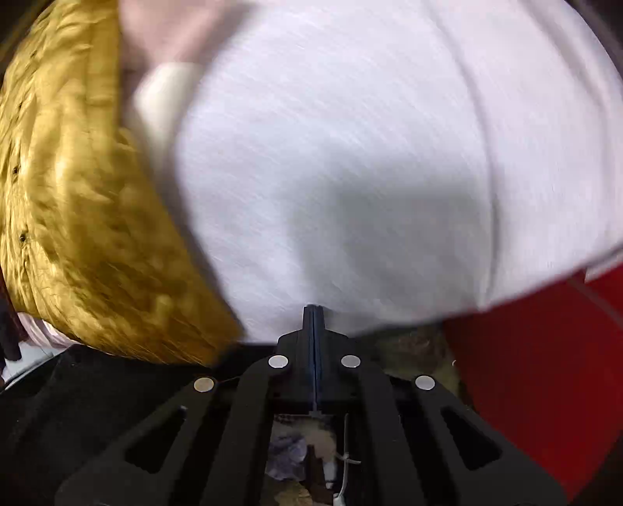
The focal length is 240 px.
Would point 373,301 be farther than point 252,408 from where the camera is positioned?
Yes

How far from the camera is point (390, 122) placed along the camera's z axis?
8.4 cm

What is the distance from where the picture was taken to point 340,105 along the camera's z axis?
82 mm

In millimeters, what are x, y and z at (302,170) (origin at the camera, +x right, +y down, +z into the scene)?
(-3, -35, 93)

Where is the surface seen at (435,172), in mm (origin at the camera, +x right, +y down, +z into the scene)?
(55, -36, 90)

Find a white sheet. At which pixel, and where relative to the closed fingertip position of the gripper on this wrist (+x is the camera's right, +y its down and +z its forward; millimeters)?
(351, 156), offset (15, -77, -39)

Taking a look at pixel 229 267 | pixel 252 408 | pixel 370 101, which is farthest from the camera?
pixel 229 267

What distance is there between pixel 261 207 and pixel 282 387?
72mm

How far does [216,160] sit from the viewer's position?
0.300 ft

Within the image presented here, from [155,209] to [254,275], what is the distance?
0.057m

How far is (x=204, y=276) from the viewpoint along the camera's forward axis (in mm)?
115

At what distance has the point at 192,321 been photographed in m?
0.106

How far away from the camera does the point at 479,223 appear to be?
0.098 m

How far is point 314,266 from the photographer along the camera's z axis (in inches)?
4.35

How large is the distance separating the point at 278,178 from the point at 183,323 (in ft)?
0.272

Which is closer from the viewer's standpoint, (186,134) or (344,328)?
(186,134)

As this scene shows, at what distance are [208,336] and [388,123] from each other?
134 mm

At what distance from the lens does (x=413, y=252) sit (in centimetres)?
10.6
